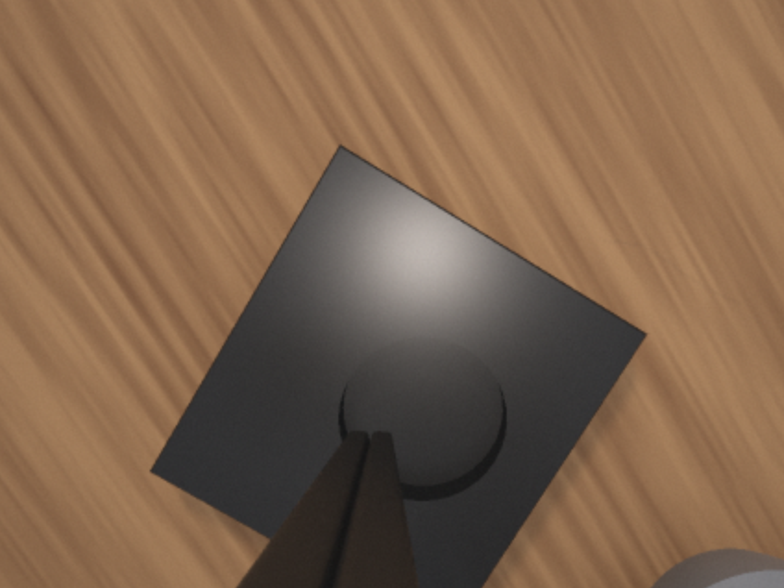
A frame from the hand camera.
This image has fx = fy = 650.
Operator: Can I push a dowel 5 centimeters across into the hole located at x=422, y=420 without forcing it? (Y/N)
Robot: N
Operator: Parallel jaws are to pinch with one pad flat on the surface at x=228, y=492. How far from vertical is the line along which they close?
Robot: 0 degrees
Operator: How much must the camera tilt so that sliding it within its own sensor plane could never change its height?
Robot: 7 degrees
